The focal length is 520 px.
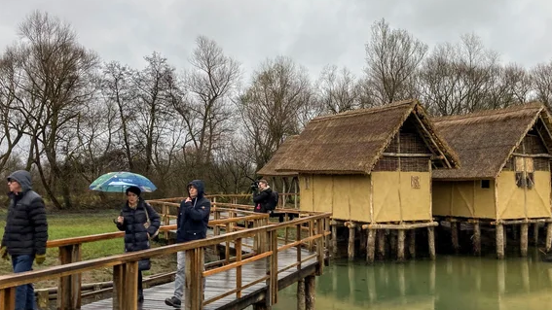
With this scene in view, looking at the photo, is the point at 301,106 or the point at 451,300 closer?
the point at 451,300

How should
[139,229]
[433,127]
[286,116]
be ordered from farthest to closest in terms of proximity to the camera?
[286,116] > [433,127] > [139,229]

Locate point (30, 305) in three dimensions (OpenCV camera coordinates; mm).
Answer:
(-2773, 1708, 6042)

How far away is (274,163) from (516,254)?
44.1ft

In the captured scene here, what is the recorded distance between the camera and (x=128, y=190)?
7.10 meters

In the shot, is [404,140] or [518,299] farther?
[404,140]

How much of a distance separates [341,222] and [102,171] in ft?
77.3

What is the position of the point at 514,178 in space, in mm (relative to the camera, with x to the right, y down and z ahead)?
(9999, 981, 21232)

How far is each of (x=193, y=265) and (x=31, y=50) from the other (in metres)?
32.7

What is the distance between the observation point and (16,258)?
19.8ft

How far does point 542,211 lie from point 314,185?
10182mm

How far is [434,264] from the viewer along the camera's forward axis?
1942 cm

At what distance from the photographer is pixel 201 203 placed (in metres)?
7.44

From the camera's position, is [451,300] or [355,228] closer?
[451,300]

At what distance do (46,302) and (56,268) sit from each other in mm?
6173

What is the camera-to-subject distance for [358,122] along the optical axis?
2104 cm

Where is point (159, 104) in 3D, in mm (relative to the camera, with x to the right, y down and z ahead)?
(-8995, -3920, 40409)

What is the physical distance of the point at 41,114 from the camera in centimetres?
3462

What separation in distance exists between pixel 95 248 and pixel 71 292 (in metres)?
10.1

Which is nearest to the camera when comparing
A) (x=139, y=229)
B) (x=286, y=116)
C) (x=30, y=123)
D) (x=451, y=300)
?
(x=139, y=229)

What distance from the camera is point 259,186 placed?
14.4 m

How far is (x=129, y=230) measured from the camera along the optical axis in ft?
23.0

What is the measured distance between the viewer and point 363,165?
1805cm
